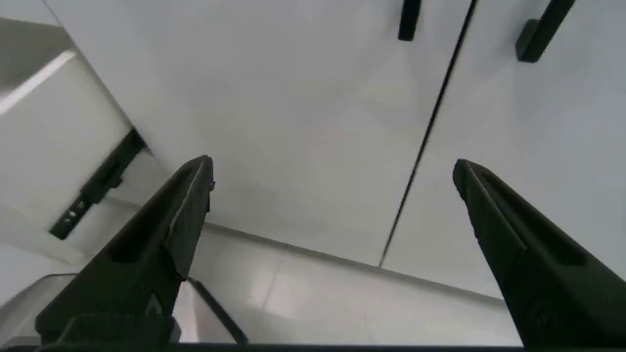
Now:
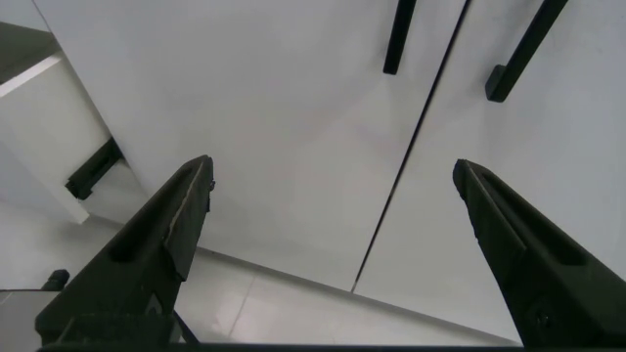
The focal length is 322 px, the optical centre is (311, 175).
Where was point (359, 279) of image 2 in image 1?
[386, 254]
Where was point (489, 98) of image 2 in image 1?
[520, 58]
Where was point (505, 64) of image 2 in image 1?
[538, 17]
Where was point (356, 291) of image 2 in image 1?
[384, 266]
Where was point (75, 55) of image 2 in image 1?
[86, 47]
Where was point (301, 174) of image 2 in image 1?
[320, 153]
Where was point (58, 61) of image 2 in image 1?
[72, 55]
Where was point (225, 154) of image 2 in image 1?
[242, 137]
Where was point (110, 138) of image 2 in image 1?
[131, 128]
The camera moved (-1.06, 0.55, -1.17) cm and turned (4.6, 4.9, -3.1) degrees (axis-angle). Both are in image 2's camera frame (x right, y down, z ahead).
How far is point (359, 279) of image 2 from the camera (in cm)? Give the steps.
In image 1: (386, 254)
Lens distortion: small
Corrected for the turn = (386, 254) rotated by (-4.6, -4.9, 3.1) degrees = (354, 284)
Disparity in x = 354 - 359 = -5 px, too small to triangulate
Depth by eye ≈ 56.4 cm
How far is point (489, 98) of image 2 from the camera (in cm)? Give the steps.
In image 1: (520, 58)
Lens distortion: small
Corrected for the turn = (520, 58) rotated by (-4.6, -4.9, 3.1) degrees = (483, 101)
Disparity in x = 483 - 489 = -6 px, too small to triangulate
Depth by eye ≈ 24.7 cm
